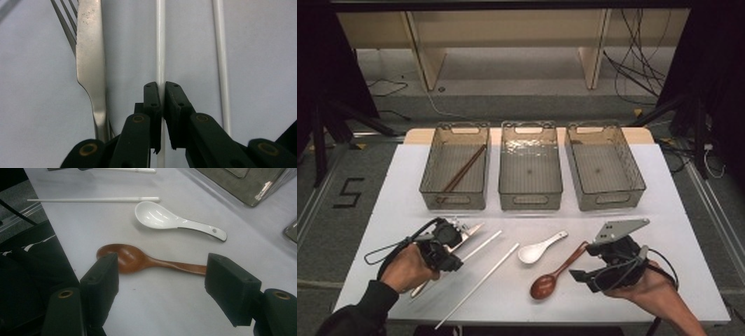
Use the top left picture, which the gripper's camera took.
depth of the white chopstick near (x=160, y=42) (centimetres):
13
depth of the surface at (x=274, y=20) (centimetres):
13
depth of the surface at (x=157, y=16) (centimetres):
13
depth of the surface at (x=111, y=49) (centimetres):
13
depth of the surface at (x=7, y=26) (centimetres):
12
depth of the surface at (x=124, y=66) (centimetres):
13
